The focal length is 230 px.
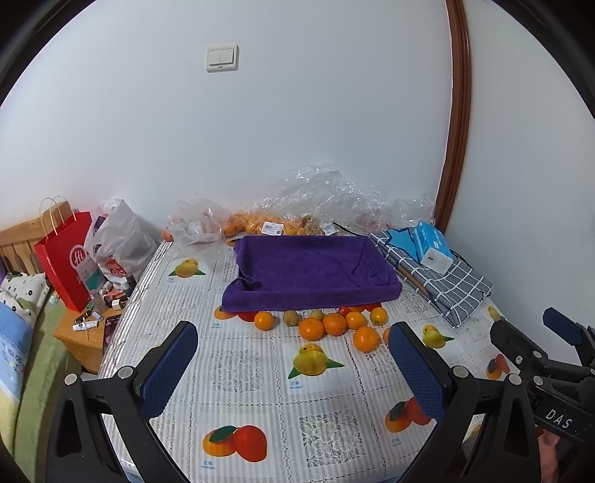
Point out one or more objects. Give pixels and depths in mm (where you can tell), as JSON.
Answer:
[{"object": "folded checked cloth", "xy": [445, 286], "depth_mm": 470}, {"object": "purple towel", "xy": [308, 270], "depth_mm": 512}, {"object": "red paper bag", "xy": [67, 261]}, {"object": "blue tissue pack", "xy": [434, 247], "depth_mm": 495}]

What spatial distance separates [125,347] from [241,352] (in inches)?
8.48

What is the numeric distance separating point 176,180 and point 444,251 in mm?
789

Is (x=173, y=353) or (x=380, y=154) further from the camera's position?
(x=380, y=154)

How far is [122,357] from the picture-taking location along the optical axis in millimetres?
278

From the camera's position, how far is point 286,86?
0.508 metres

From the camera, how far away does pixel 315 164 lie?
2.134ft

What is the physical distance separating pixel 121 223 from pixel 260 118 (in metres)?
0.492

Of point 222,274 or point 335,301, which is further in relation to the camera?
point 222,274

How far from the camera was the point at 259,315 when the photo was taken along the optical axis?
14.52 inches

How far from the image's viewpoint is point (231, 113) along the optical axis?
0.533 metres

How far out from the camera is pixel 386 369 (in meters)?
0.311

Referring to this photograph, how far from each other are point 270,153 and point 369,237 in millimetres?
371

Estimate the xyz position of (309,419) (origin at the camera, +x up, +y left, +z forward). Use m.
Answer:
(-0.214, -0.021, 0.247)

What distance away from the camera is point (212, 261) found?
1.717 feet

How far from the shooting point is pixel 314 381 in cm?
29.7

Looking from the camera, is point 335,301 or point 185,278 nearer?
point 335,301

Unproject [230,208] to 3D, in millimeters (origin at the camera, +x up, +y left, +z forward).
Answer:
(152, 194, 676)
